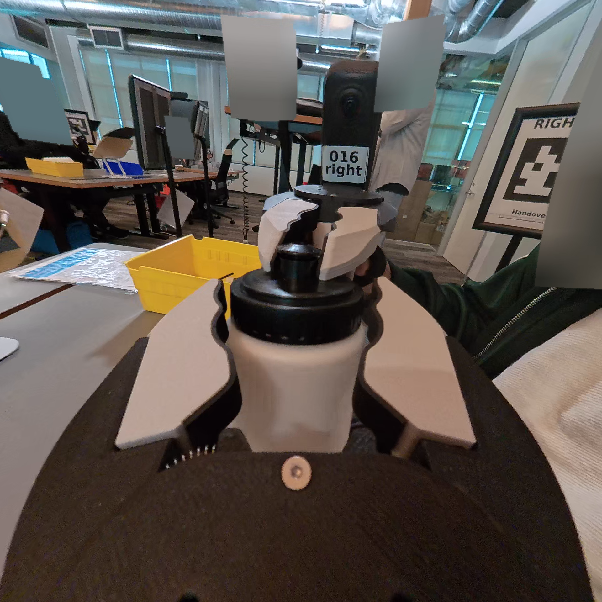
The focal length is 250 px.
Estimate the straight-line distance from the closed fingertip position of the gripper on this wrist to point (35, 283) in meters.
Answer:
0.686

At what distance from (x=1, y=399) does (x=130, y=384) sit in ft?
1.304

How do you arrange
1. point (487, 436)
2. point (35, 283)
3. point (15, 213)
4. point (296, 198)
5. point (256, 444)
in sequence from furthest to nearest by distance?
point (15, 213)
point (35, 283)
point (296, 198)
point (256, 444)
point (487, 436)

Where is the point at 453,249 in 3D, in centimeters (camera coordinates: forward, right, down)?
(354.5, 213.7, -72.8)

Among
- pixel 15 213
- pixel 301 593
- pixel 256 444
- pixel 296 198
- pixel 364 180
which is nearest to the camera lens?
pixel 301 593

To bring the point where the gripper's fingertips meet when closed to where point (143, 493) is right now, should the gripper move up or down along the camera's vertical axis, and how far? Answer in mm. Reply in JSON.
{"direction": "down", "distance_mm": 45}

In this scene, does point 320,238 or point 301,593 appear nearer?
point 301,593

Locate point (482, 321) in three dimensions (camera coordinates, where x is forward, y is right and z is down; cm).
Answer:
(36.0, 25.8, 3.0)

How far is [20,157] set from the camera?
2.091 metres

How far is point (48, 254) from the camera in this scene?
2.270 meters

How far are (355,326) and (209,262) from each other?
1.909ft

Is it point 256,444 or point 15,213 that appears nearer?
point 256,444

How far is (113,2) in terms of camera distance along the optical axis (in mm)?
3910

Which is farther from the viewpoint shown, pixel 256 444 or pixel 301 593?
pixel 256 444

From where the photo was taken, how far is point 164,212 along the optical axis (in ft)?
10.535

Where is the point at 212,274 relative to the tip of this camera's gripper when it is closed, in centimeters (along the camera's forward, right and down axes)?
(49.9, -22.4, -5.7)

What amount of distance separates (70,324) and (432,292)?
590 mm

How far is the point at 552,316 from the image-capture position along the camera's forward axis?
0.256 metres

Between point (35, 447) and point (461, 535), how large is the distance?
1.278ft

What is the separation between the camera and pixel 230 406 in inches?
2.88

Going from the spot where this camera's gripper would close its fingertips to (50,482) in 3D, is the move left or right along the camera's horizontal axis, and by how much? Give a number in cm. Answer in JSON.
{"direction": "left", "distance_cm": 5.0}

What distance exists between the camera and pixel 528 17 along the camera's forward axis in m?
2.584

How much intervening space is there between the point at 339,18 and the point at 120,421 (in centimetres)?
570.4

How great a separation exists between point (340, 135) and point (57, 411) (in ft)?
1.390

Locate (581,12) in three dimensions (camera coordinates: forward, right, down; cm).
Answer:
(210.8, 234.1, -240.7)

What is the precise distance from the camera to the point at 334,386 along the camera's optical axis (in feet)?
0.384

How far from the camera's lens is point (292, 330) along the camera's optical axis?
0.344 ft
